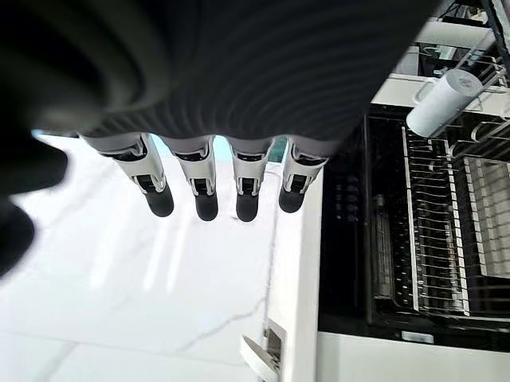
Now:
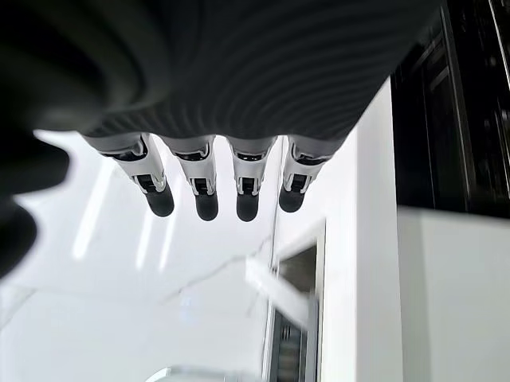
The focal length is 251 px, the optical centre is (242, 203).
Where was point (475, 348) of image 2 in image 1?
out of view
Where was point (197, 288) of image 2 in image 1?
[205, 341]
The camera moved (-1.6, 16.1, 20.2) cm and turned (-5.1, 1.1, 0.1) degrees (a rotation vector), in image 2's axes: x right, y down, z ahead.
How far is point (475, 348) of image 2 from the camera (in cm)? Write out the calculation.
Same point in image 1: out of view, so can't triangulate
Depth by eye ~ 28.4 cm
